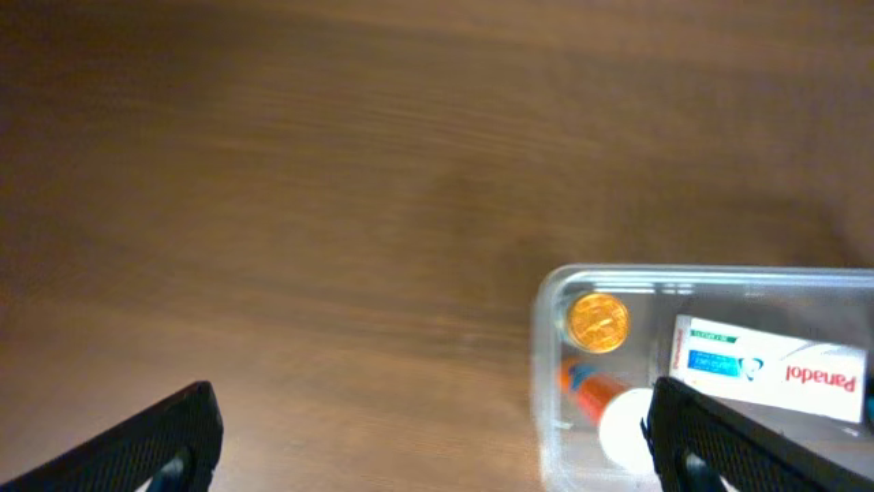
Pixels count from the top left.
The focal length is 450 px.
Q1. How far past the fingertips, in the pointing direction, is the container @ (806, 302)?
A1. 22.4 centimeters

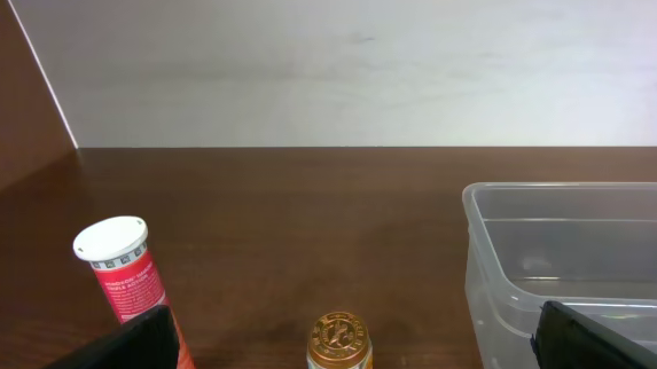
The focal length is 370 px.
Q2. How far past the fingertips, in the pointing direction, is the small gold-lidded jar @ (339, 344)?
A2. 9.9 centimeters

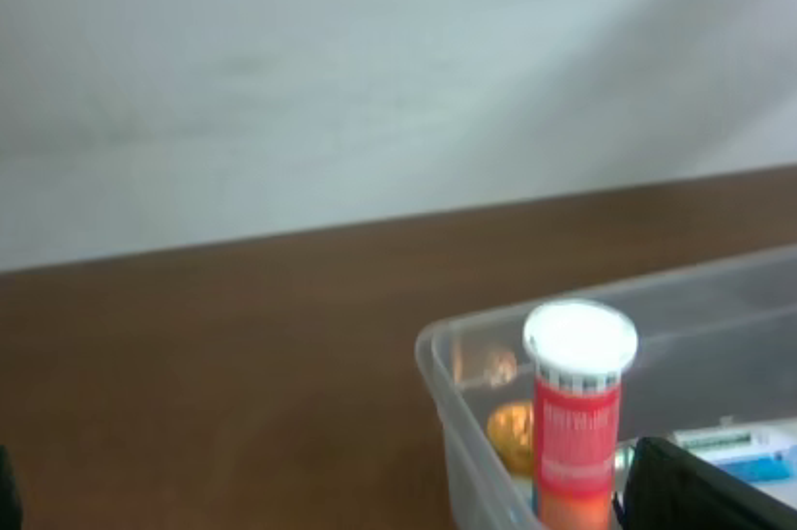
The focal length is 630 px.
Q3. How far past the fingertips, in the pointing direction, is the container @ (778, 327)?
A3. 20.8 centimeters

